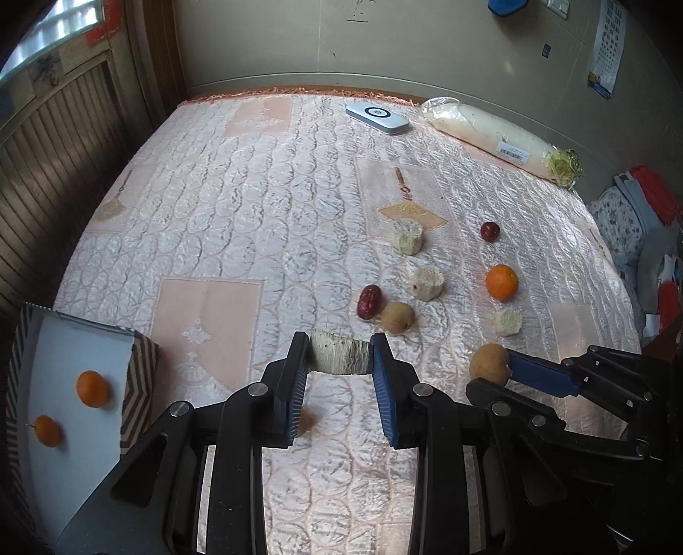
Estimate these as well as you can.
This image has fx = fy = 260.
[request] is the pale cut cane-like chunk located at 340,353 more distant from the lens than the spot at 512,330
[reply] No
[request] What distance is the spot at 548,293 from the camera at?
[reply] 232 mm
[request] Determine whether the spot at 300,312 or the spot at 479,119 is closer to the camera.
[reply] The spot at 300,312
